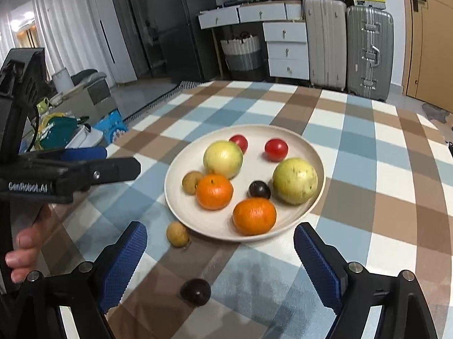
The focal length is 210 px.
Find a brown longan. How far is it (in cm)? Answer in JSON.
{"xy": [178, 234], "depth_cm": 19.8}
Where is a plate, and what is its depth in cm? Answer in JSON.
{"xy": [184, 207], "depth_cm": 24.4}
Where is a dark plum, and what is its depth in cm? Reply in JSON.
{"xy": [196, 291], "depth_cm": 15.2}
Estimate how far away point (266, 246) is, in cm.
19.5
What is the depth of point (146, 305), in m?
0.163
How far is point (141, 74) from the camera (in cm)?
317.6
